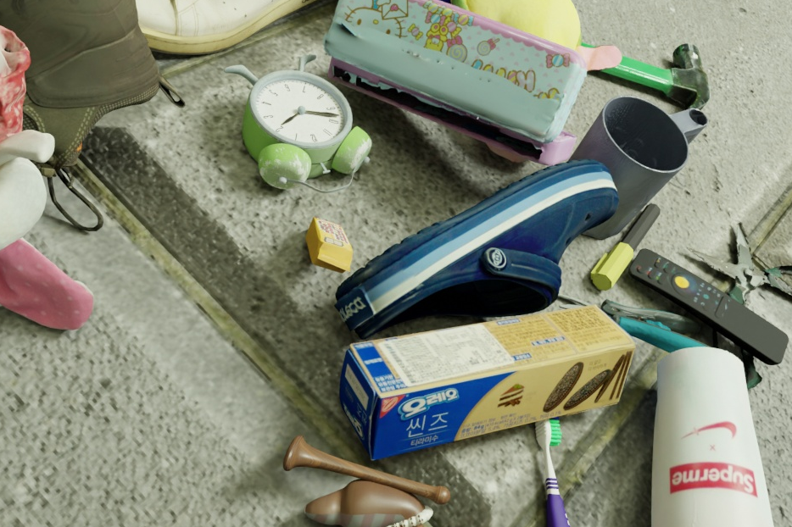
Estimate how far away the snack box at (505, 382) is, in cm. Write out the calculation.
Edges: (340, 407), (634, 347)
Actual size across the view: about 21.0 cm
Apparent size = sqrt((634 - 340)^2 + (407 - 347)^2) = 300 px
Focal length: about 780 px
Distance = focal length * actual size / apparent size = 780 * 21.0 / 300 = 54.6 cm
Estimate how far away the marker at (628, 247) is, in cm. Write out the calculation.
Edges: (657, 205), (595, 288)
Actual size across the view: about 9.4 cm
Apparent size = sqrt((657 - 595)^2 + (288 - 205)^2) = 104 px
Distance = focal length * actual size / apparent size = 780 * 9.4 / 104 = 70.5 cm
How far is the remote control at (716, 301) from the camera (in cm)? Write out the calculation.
Edges: (635, 257), (785, 353)
Actual size across the view: about 15.7 cm
Apparent size = sqrt((785 - 635)^2 + (353 - 257)^2) = 178 px
Distance = focal length * actual size / apparent size = 780 * 15.7 / 178 = 68.8 cm
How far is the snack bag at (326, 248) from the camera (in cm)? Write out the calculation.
Edges: (329, 221), (329, 269)
Actual size across the view: about 3.4 cm
Apparent size = 269 - 221 = 48 px
Distance = focal length * actual size / apparent size = 780 * 3.4 / 48 = 55.2 cm
